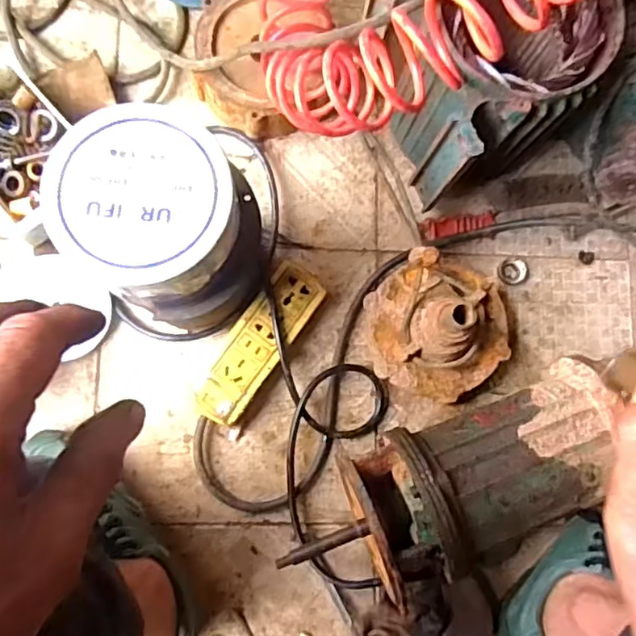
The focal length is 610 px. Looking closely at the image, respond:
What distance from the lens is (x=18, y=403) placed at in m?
0.19

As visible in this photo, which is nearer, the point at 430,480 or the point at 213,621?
the point at 430,480

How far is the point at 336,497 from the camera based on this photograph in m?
0.67

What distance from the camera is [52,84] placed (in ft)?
2.23

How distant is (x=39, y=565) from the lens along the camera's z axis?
183mm

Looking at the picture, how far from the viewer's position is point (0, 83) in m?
0.67

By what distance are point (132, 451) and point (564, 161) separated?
601 millimetres

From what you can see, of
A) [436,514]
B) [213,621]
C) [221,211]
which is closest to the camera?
[221,211]

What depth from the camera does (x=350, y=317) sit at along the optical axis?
69.5 centimetres

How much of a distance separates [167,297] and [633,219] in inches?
23.15

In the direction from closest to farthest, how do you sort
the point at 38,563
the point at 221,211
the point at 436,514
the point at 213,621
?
the point at 38,563
the point at 221,211
the point at 436,514
the point at 213,621

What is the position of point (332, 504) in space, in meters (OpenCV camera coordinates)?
(0.016, 0.204, 0.667)

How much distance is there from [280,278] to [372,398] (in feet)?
0.55

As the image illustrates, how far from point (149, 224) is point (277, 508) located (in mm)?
376

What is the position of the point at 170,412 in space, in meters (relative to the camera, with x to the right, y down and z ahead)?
(-0.162, 0.104, 0.672)

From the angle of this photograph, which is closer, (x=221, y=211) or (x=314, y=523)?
(x=221, y=211)

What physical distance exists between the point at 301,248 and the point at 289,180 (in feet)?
0.27

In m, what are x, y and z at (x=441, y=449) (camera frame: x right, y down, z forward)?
(0.115, 0.121, 0.564)

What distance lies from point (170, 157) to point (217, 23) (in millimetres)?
329

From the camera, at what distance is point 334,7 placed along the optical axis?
737 millimetres

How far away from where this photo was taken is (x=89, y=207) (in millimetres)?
404

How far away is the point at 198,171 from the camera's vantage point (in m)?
0.41

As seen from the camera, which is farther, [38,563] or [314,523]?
[314,523]
